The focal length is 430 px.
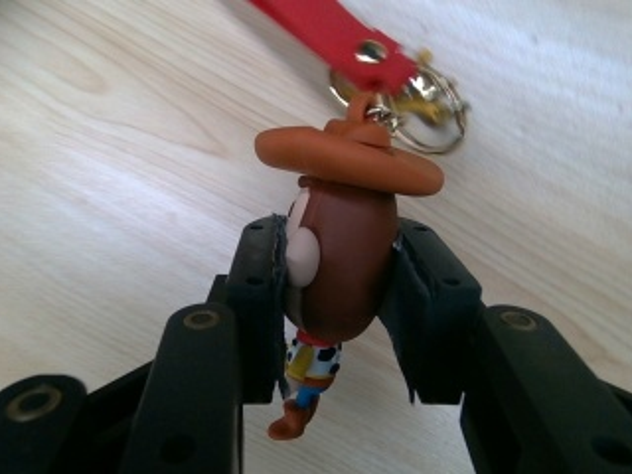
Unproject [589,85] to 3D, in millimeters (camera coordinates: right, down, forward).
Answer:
(83, -46, 133)

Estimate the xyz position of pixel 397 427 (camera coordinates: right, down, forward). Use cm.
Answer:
(2.9, 6.7, 15.1)

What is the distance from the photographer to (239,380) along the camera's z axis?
64mm

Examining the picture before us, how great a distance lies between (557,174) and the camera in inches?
5.38

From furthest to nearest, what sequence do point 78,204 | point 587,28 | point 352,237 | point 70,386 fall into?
point 78,204 → point 587,28 → point 352,237 → point 70,386

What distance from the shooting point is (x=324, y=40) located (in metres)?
0.13

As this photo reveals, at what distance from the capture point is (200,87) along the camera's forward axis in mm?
143

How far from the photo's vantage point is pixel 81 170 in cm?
15.0

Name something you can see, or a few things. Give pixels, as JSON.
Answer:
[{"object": "key ring", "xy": [431, 111]}]

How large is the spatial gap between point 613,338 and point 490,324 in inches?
3.88

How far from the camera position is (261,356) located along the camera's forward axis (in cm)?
7.8

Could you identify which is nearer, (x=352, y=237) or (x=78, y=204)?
(x=352, y=237)

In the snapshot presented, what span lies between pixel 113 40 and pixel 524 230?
5.94 inches

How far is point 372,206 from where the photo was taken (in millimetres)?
90

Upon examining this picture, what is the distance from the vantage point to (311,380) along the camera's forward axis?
9.6 cm

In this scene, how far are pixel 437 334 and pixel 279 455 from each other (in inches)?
4.28

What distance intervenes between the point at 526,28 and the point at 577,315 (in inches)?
3.60

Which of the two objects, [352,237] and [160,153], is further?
[160,153]
